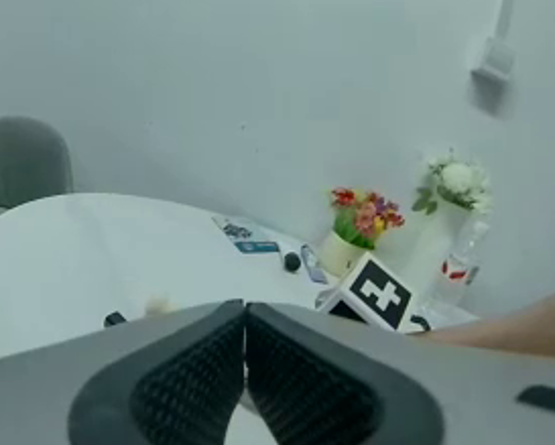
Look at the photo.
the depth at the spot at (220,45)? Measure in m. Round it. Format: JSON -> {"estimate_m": 0.65}
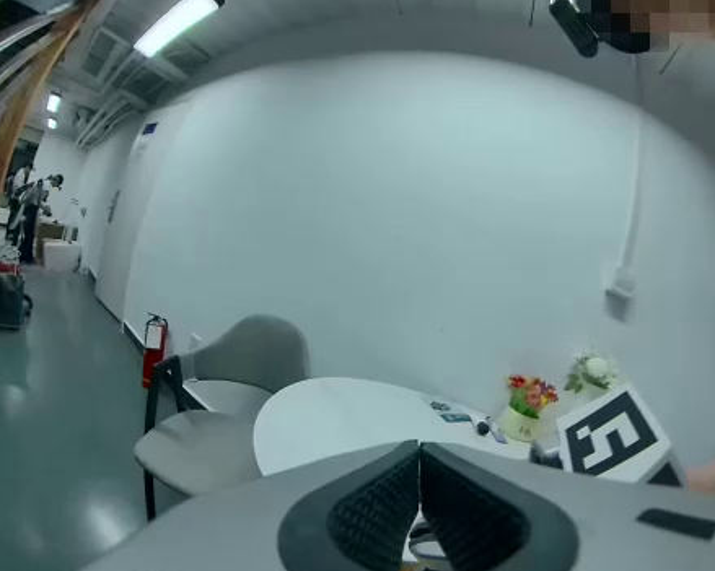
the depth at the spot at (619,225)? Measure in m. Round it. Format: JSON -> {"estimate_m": 0.55}
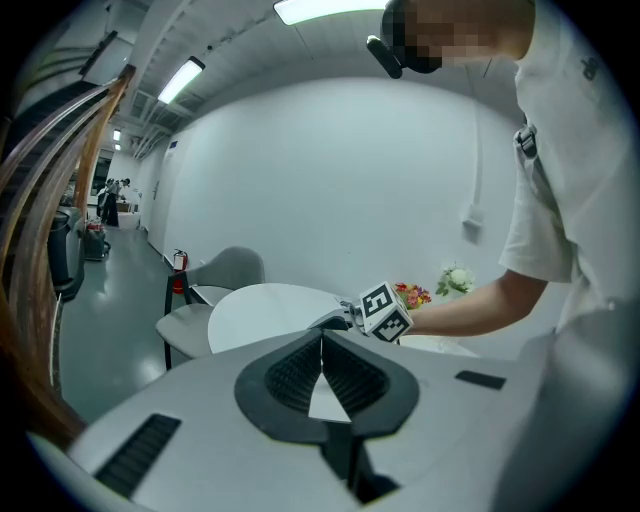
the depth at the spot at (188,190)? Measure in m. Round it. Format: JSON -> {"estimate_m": 1.33}
